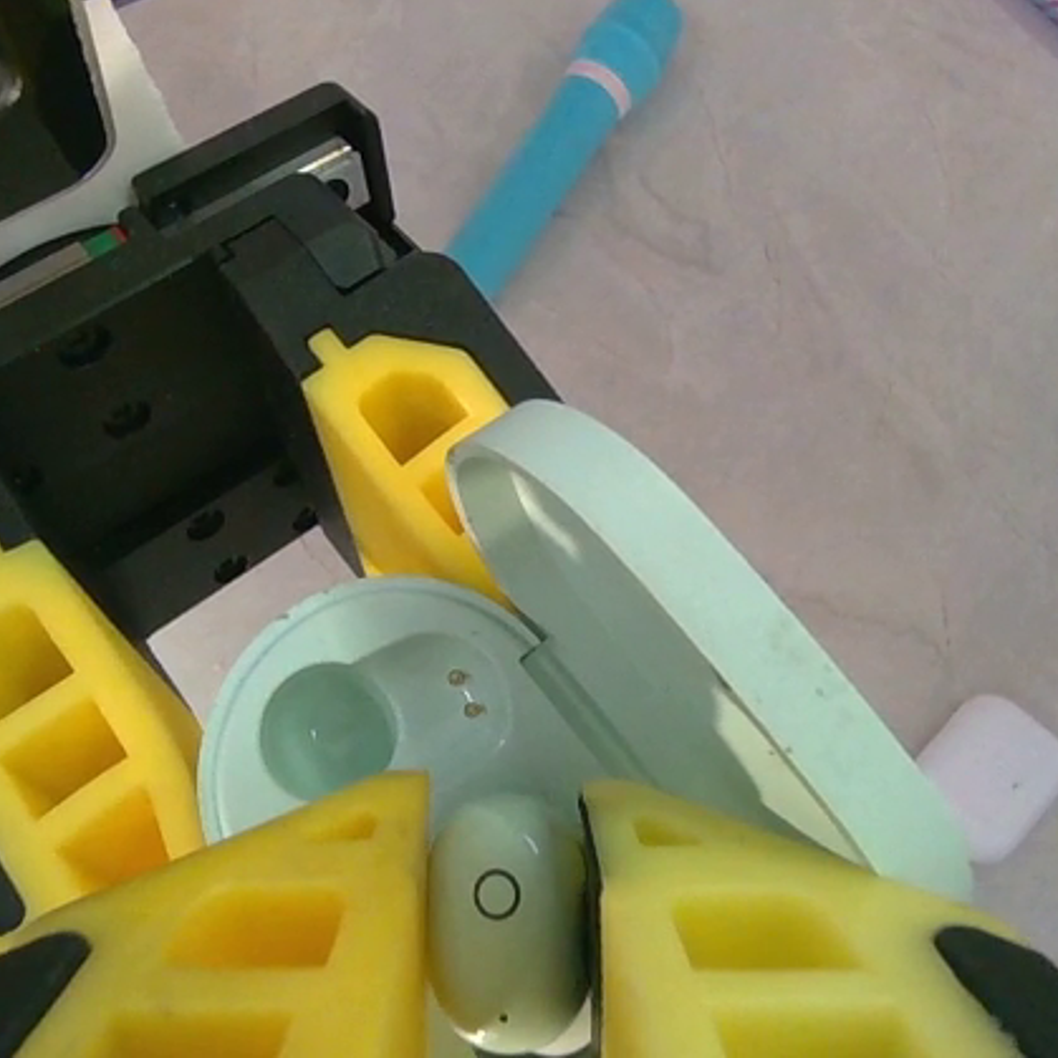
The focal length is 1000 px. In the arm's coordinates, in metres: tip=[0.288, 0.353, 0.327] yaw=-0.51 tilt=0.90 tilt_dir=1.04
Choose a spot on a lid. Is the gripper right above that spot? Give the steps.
Lid: pixel (546, 508)
Going straight down, the gripper lands at: (509, 829)
Error right in the image ≈ 0.002 m
Error up in the image ≈ 0.023 m
Image right, in the arm's axes = (cos(yaw), sin(yaw)) = (cos(-0.51), sin(-0.51)) = (0.873, -0.488)
Image up, in the arm's axes = (-sin(yaw), cos(yaw)) = (0.488, 0.873)
Move = error right × image right + error up × image up = 0.002 × (0.873, -0.488) + 0.023 × (0.488, 0.873) = (0.013, 0.019) m
New position = tip + move = (0.288, 0.353) + (0.013, 0.019) = (0.301, 0.372) m
Length of the move = √(0.013² + 0.019²) = 0.023 m
Lined up (within 0.02 m)? 0.023 ≥ 0.02, so no
